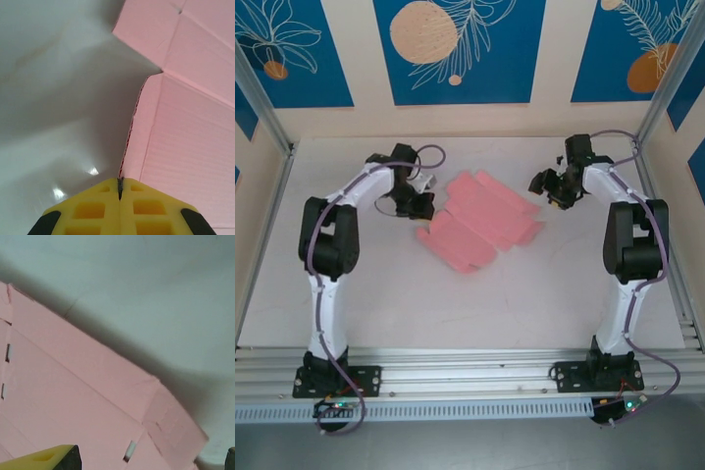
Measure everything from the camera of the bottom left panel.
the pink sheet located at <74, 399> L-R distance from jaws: Left by 6.3 centimetres.
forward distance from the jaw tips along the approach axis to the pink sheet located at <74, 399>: 9.9 centimetres.
